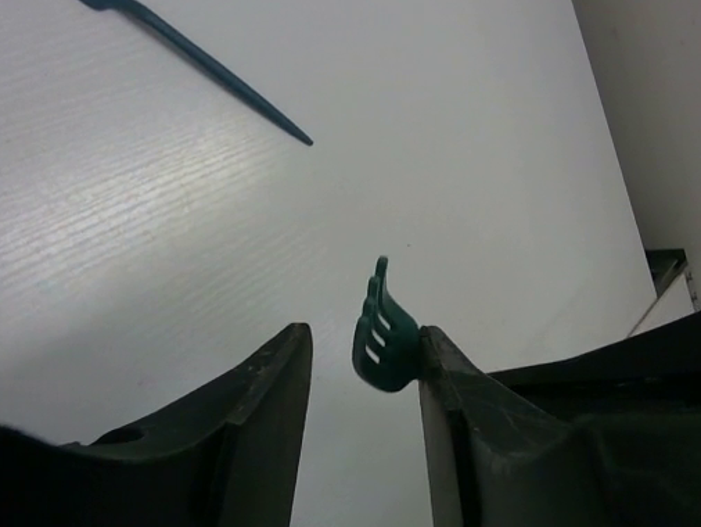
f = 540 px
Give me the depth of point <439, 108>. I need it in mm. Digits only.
416
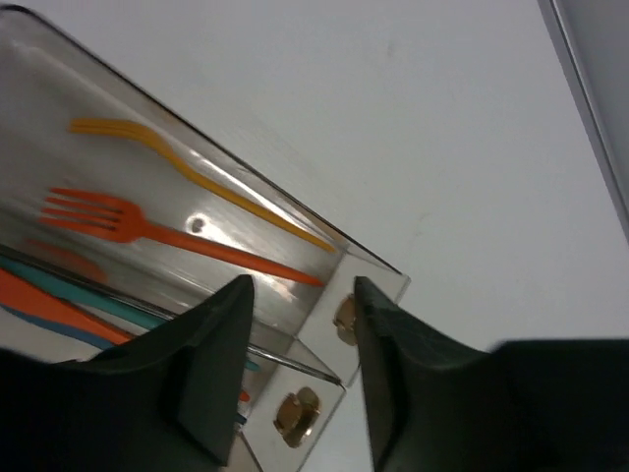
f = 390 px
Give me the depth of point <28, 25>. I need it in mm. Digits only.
168
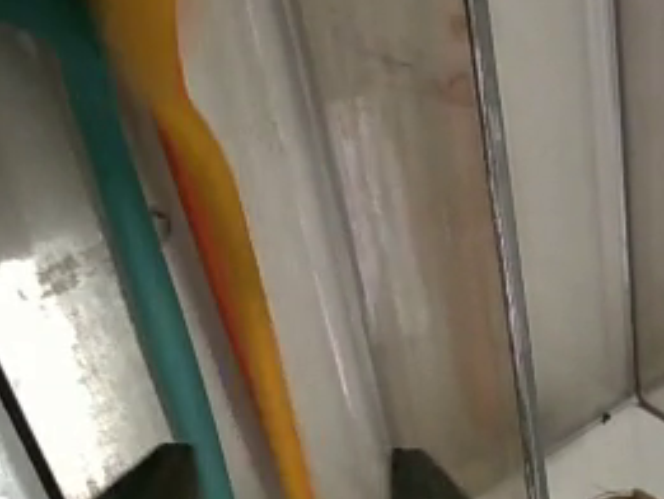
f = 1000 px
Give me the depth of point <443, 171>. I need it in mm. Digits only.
221
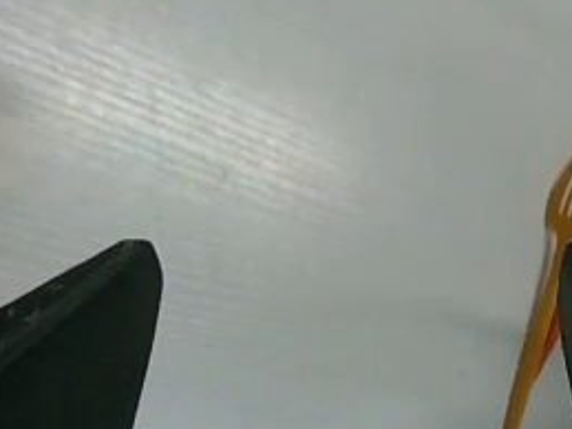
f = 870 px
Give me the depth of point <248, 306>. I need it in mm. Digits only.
364
